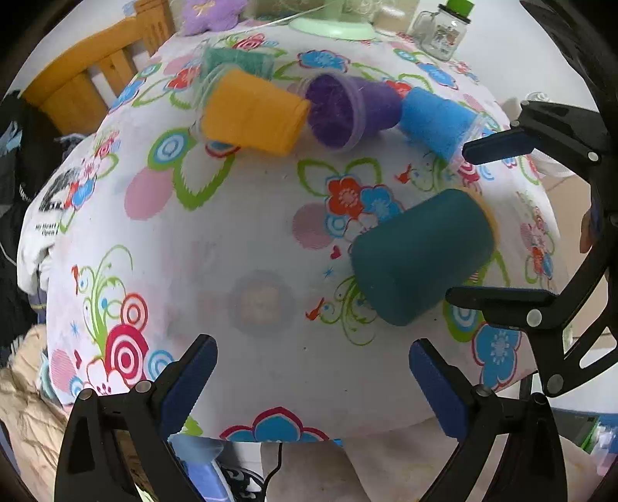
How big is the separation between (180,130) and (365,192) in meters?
0.201

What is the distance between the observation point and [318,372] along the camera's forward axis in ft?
0.510

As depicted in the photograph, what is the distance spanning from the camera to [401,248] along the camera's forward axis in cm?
12.7

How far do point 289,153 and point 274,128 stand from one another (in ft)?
0.144

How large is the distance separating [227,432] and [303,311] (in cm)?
11.0

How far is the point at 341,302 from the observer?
168 millimetres

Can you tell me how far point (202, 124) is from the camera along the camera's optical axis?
0.465ft

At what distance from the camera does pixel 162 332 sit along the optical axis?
14.9cm

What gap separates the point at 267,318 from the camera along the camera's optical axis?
0.527ft

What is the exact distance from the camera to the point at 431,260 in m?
0.125

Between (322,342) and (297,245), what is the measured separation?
2.87 inches

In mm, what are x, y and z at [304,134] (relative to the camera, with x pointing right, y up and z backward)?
(-7, 127, -199)

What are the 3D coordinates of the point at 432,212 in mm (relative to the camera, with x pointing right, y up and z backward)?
(78, 37, -136)

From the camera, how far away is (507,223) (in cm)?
20.8

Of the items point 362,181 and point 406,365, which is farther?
point 362,181

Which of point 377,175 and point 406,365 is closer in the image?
point 406,365
